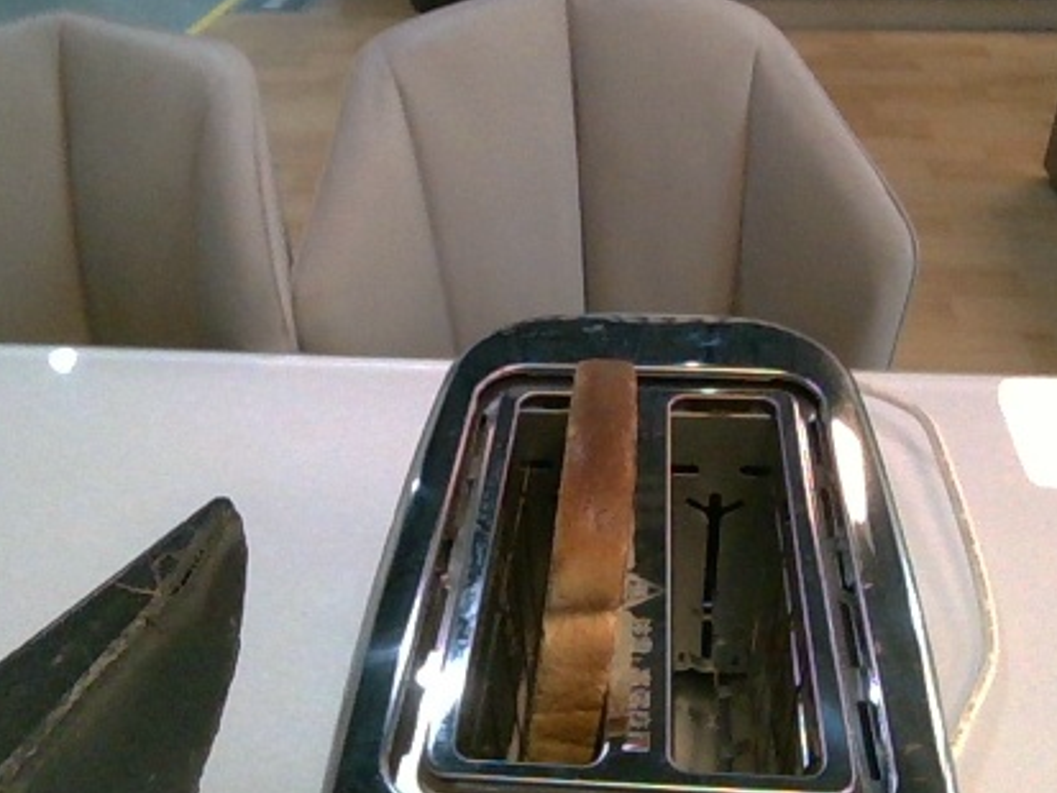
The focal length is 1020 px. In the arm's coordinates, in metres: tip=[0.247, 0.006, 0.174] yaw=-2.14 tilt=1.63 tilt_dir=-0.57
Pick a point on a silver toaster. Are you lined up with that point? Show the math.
Silver toaster: pixel (643, 612)
Where the gripper would land if it went straight down: below the image
Offset right in the image ≈ 0.004 m
Offset up in the image ≈ 0.132 m
Image right, in the arm's axes = (cos(yaw), sin(yaw)) = (cos(-2.14), sin(-2.14)) = (-0.539, -0.842)
Image up, in the arm's axes = (-sin(yaw), cos(yaw)) = (0.842, -0.539)
Move = offset right · image right + offset up · image up = 0.004 · (-0.539, -0.842) + 0.132 · (0.842, -0.539) = (0.109, -0.075) m
Target = tip + move = (0.247, 0.006) + (0.109, -0.075) = (0.356, -0.069) m
Distance to move = √(0.109² + (-0.075)²) = 0.132 m
Lined up (within 0.02 m)? 0.132 ≥ 0.02, so no
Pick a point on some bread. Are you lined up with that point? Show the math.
Bread: pixel (584, 546)
Where the gripper would land if it went straight down: below the image
Offset right in the image ≈ -0.010 m
Offset up in the image ≈ 0.122 m
Image right, in the arm's axes = (cos(yaw), sin(yaw)) = (cos(-2.14), sin(-2.14)) = (-0.539, -0.842)
Image up, in the arm's axes = (-sin(yaw), cos(yaw)) = (0.842, -0.539)
Move = offset right · image right + offset up · image up = -0.010 · (-0.539, -0.842) + 0.122 · (0.842, -0.539) = (0.108, -0.057) m
Target = tip + move = (0.247, 0.006) + (0.108, -0.057) = (0.355, -0.051) m
Distance to move = √(0.108² + (-0.057)²) = 0.122 m
Lined up (within 0.02 m)? 0.122 ≥ 0.02, so no
